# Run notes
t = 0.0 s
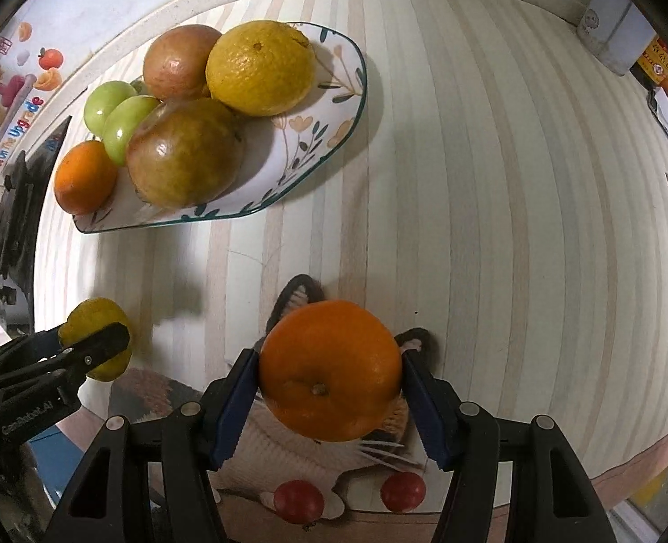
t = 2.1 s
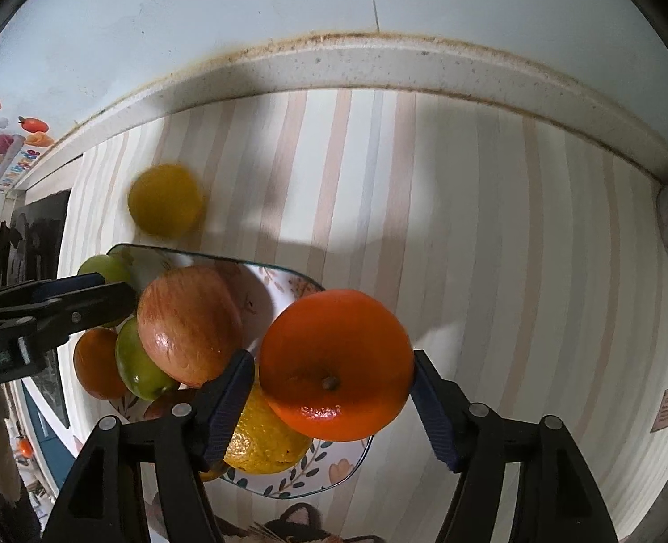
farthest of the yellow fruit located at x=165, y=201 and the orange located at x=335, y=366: The yellow fruit
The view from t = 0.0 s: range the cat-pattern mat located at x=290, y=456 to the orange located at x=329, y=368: 10 centimeters
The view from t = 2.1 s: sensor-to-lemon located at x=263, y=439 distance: 11 centimeters
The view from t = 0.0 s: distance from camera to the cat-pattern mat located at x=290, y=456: 14 centimeters
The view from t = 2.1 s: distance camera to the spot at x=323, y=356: 9 centimeters
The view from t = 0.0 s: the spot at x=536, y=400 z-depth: 12 centimeters
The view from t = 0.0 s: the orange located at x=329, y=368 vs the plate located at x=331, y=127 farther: The plate
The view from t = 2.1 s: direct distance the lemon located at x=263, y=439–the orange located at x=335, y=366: 6 centimeters
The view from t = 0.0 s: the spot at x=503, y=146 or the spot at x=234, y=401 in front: The spot at x=234, y=401
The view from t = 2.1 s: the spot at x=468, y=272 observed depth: 15 centimeters
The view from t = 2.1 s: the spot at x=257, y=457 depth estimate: 10 centimeters
